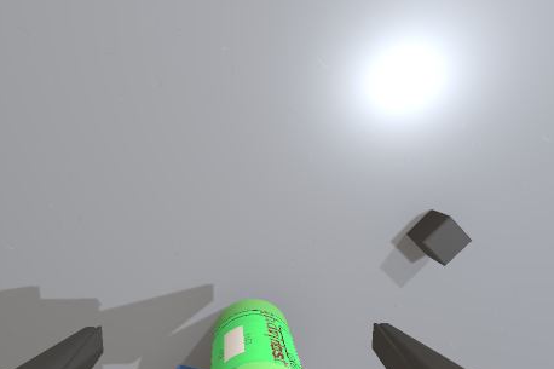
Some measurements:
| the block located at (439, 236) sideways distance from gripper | 12 cm right |
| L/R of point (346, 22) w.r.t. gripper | right |
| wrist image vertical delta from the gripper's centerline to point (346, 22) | 14 cm up |
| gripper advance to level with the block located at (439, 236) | 9 cm |
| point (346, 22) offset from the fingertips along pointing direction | 10 cm |
